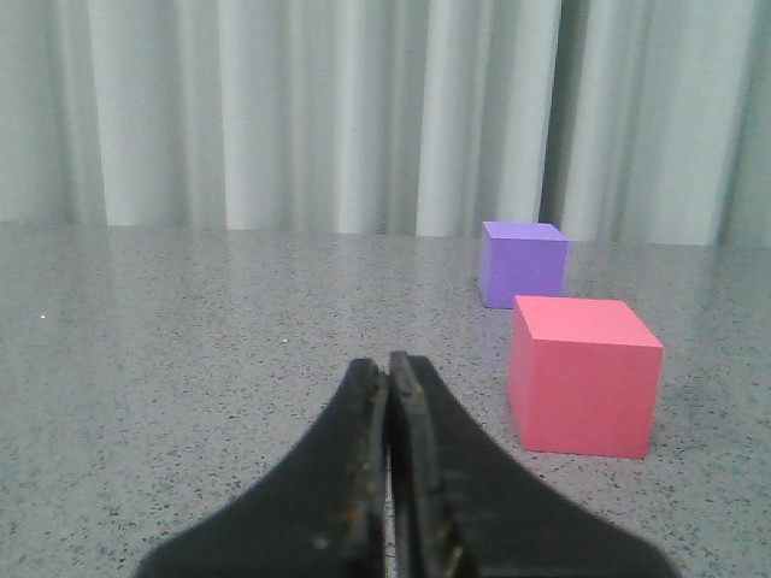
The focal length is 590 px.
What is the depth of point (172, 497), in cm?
25.6
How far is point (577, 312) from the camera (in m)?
0.314
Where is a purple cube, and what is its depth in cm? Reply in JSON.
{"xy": [523, 255], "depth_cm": 47.1}
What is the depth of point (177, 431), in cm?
30.4
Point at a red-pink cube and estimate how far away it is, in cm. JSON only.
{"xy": [584, 367], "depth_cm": 28.1}
